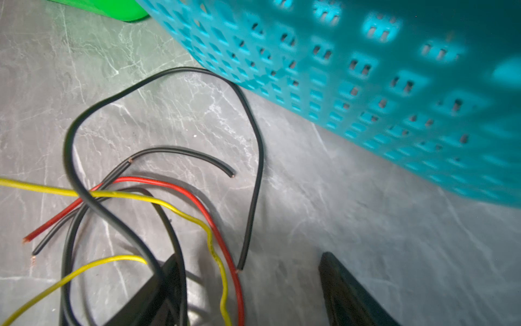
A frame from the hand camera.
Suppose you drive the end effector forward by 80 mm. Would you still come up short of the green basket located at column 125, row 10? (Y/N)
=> Y.
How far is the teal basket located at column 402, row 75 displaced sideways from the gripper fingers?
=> 3.4 cm right.
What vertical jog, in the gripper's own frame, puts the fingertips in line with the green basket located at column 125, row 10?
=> 12.6 cm up.
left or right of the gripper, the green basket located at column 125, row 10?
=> Left.
